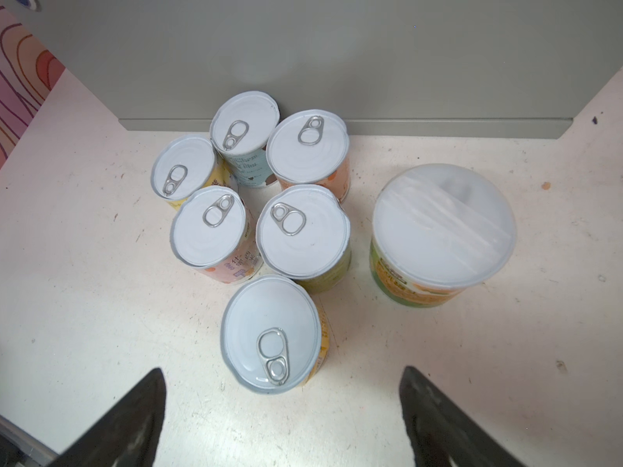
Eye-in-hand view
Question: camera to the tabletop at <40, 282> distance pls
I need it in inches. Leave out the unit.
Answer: 12.0

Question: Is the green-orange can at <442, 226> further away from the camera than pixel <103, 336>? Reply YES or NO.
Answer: NO

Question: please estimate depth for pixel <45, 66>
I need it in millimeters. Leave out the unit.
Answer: 506

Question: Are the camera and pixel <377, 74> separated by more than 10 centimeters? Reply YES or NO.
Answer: YES

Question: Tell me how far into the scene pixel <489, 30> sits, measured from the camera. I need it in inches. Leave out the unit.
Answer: 7.8

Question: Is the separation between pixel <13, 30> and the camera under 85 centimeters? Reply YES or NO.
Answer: YES

